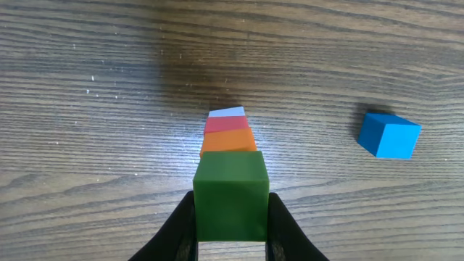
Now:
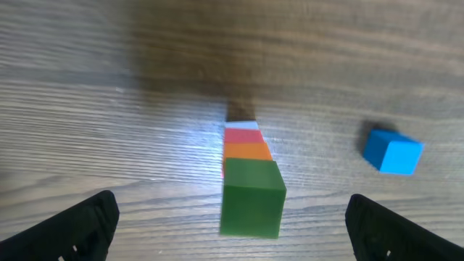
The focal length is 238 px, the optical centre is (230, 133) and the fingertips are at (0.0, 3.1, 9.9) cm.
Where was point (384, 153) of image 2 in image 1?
[380, 137]
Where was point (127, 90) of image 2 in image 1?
[102, 78]
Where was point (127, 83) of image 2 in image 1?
[101, 70]
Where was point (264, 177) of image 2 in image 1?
[244, 168]
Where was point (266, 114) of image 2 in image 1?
[254, 99]
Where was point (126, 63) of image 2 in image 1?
[97, 47]
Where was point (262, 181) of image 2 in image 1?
[241, 173]
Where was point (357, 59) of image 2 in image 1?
[349, 35]
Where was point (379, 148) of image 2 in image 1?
[375, 132]
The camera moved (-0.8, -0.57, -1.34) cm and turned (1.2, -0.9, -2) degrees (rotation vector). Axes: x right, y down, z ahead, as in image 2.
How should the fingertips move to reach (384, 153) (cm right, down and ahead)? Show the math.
Match in image 1: (380, 137)
Lens distortion: small
With the camera's turn undone = (380, 137) rotated by (-1.2, 0.9, 2) degrees = (385, 147)
Shift in y = 147 − 153 = -6 px, too small to triangulate
Depth ≈ 17.7 cm
Right of the camera ≈ 11.6 cm
Down from the camera ≈ 1.6 cm
Offset = (right, down, depth) − fingertips = (11.6, 1.6, 17.7) − (0.0, 3.1, 9.9) = (11.6, -1.5, 7.8) cm
Would the fingertips close on that exact spot? no
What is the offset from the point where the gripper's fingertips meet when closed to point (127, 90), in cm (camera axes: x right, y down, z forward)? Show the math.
Match in image 1: (102, 78)
Lens distortion: small
With the camera's turn undone = (102, 78) rotated by (-1.2, 0.9, 2) degrees = (109, 79)
Shift in x = 109 − 127 = -18 px
Pixels from centre = 109 − 230 = -121 px
Depth = (focal length × move right − pixels from centre × move ahead) ÷ shift = (238 × (-0.8) − (-121) × (-1.34)) ÷ (-18) = (-190.4 − 162.14) ÷ (-18) = -352.54 ÷ (-18) = 19.6 cm
Right of the camera = (x − centre x) × depth ÷ focal length = (127 − 230) × 19.6 ÷ 238 = -8.5 cm
Down from the camera = (y − centre y) × depth ÷ focal length = (90 − 133) × 19.6 ÷ 238 = -3.5 cm
Offset = (right, down, depth) − fingertips = (-8.5, -3.5, 19.6) − (0.0, 3.1, 9.9) = (-8.5, -6.6, 9.7) cm
Would the fingertips close on that exact spot? no
